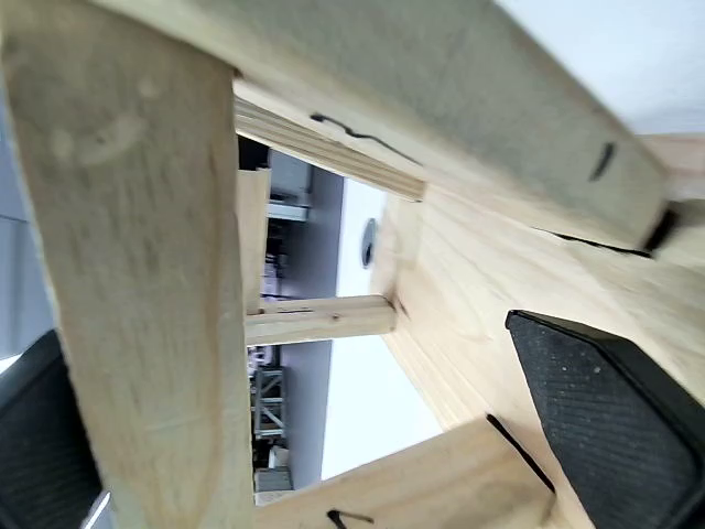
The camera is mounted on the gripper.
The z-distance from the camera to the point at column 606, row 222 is 3.1 inches.
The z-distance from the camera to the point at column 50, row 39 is 1.7 inches.
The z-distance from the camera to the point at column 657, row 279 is 3.6 inches.
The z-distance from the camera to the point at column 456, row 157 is 2.5 inches.
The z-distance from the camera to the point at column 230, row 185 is 2.0 inches.
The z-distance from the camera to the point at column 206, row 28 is 1.7 inches.
